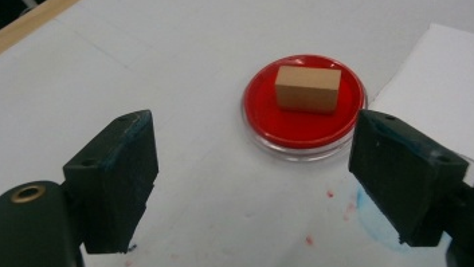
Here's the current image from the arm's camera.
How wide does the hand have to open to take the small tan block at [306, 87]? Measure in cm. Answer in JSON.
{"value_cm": 3.5}
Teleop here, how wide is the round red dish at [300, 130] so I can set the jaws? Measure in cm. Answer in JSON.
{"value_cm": 7.5}
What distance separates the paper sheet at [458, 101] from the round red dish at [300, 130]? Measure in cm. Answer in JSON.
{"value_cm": 10.3}
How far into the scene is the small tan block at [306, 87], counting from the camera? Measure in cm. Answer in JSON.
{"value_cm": 16.6}
